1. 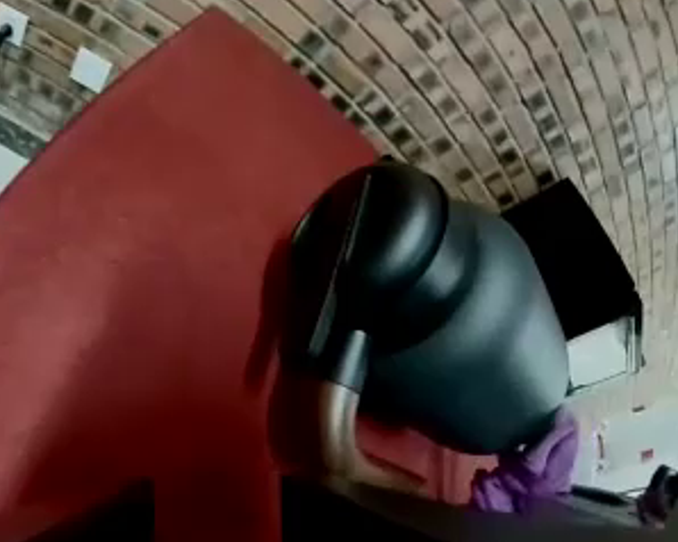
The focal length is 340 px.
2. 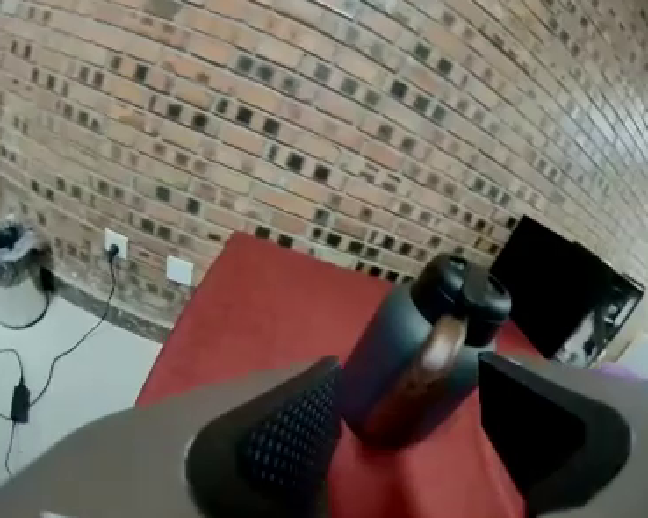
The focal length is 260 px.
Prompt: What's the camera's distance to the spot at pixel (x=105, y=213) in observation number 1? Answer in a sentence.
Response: The depth at the spot at pixel (x=105, y=213) in observation number 1 is 0.141 metres.

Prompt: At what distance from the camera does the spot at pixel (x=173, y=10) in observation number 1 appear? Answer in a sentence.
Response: The camera is separated from the spot at pixel (x=173, y=10) in observation number 1 by 0.551 metres.

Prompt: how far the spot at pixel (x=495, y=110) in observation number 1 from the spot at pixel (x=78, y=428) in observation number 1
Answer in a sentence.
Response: The 3D distance between the spot at pixel (x=495, y=110) in observation number 1 and the spot at pixel (x=78, y=428) in observation number 1 comes to 0.929 metres.

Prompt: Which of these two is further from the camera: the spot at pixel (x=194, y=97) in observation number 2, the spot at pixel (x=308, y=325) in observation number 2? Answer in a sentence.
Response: Looking at the spot at pixel (x=194, y=97) in observation number 2 and the spot at pixel (x=308, y=325) in observation number 2, the one further back is the spot at pixel (x=194, y=97) in observation number 2.

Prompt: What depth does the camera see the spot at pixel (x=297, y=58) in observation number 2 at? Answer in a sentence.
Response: From where the picture was taken, the spot at pixel (x=297, y=58) in observation number 2 is about 0.564 metres away.

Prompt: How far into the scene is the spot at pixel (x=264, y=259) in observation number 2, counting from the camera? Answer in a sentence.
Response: The photo places the spot at pixel (x=264, y=259) in observation number 2 at a depth of 0.514 metres.

